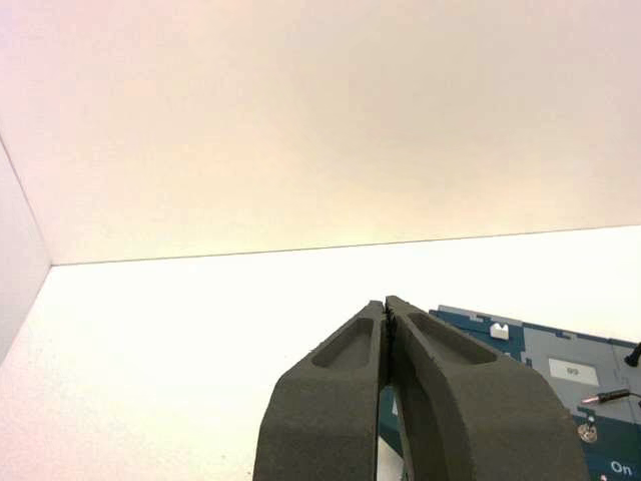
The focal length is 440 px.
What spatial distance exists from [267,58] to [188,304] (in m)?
0.329

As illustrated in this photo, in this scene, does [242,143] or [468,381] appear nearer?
[468,381]

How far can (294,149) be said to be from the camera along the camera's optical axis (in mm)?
599

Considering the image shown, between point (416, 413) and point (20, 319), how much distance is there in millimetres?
589

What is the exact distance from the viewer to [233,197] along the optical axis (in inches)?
24.63

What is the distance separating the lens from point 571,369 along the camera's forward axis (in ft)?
1.449

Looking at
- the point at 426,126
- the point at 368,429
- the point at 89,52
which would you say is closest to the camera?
the point at 368,429

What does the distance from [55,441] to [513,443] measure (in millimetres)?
491

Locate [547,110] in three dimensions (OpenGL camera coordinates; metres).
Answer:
(0.340, 0.195, -0.622)

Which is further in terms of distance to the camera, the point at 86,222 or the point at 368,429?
the point at 86,222

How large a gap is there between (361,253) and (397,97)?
9.54 inches

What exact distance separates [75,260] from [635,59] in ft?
2.830

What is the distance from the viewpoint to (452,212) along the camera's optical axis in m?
0.701

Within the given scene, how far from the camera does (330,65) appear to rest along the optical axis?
543 mm

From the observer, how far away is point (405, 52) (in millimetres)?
546

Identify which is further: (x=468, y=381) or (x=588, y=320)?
(x=588, y=320)

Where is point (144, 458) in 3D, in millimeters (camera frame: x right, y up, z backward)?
(-165, -207, -422)

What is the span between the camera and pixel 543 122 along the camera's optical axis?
632mm

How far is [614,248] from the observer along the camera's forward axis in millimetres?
722

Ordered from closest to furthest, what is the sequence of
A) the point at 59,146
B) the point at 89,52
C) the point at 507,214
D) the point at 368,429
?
the point at 368,429 → the point at 89,52 → the point at 59,146 → the point at 507,214

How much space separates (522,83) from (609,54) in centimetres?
13.5

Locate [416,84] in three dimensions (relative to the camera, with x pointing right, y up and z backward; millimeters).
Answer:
(129, 208, -571)

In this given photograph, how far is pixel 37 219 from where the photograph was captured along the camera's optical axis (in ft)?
1.979
